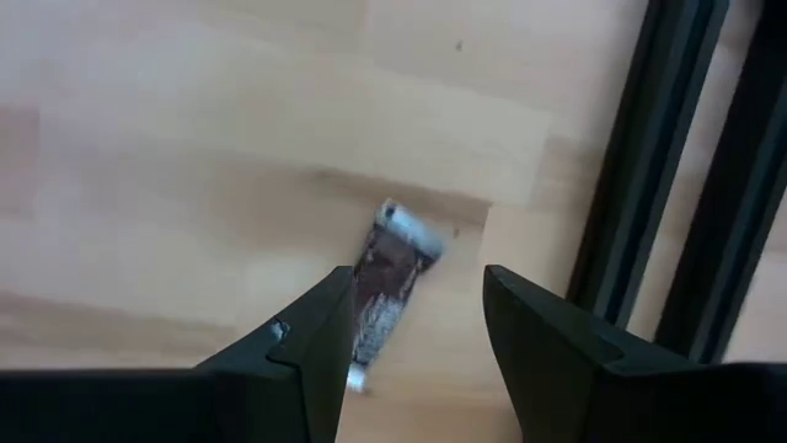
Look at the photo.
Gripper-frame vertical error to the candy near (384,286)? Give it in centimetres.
Go 3 cm down.
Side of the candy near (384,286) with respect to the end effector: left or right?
That's left.
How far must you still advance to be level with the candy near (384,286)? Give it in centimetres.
6 cm from the fingertips.
